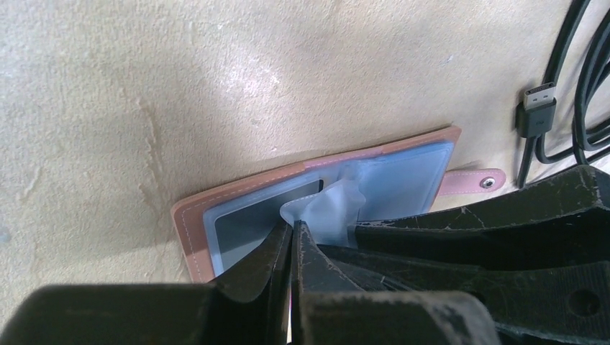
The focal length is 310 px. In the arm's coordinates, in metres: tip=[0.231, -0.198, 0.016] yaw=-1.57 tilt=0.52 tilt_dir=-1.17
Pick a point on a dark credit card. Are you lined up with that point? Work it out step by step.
Dark credit card: pixel (248, 226)
Spot straight below the gripper: (284, 212)
Gap right in the image: about -0.021 m
Gap up in the image: about 0.006 m (measured parallel to the ground, though from here the point appears below the landing spot)
Image right, in the arm's axes = (cos(yaw), sin(yaw)) = (cos(-1.57), sin(-1.57)) = (0.001, -1.000)
Image up, in the arm's axes = (-sin(yaw), cos(yaw)) = (1.000, 0.001)
Move = gap right * image right + gap up * image up = -0.021 * (0.001, -1.000) + 0.006 * (1.000, 0.001) = (0.006, 0.021) m
Target = tip + move = (0.231, -0.198) + (0.006, 0.021) = (0.237, -0.177) m
Length of the move = sqrt(0.006^2 + 0.021^2) = 0.022 m
Lined up (within 0.02 m)? 0.022 >= 0.02, so no
